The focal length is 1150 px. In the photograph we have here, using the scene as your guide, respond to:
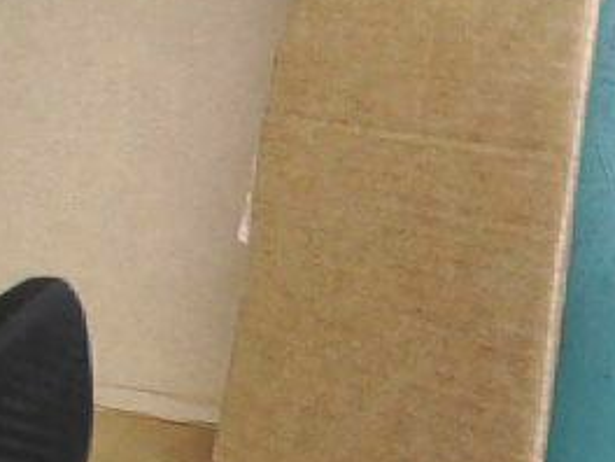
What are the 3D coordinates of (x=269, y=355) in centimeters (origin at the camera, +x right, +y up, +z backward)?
(-0.9, -3.0, -29.5)

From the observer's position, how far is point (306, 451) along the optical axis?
28.2 centimetres

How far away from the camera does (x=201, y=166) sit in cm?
37.9

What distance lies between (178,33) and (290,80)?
95 mm

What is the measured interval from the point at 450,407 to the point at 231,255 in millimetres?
139

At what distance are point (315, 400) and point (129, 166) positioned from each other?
132 millimetres

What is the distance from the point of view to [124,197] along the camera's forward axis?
0.383 m

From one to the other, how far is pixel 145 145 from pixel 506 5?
166 millimetres

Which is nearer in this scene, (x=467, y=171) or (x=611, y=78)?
(x=467, y=171)

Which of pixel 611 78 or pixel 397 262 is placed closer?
pixel 397 262

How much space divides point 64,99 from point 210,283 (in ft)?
0.257

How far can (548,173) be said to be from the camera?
236 millimetres

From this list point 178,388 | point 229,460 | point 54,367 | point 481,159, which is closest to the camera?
point 54,367

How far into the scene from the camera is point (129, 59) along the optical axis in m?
0.386

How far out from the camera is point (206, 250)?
37.7 centimetres

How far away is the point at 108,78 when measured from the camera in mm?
387

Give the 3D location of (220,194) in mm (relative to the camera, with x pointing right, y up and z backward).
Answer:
(-28, 12, -377)

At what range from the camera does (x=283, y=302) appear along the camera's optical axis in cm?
29.3

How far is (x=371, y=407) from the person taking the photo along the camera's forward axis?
268mm

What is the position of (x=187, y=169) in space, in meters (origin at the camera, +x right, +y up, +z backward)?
(-0.038, 0.020, -0.380)

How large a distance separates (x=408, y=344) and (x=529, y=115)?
0.058 metres

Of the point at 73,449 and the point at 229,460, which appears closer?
the point at 73,449

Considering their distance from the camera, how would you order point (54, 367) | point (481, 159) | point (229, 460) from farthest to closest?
point (229, 460)
point (481, 159)
point (54, 367)
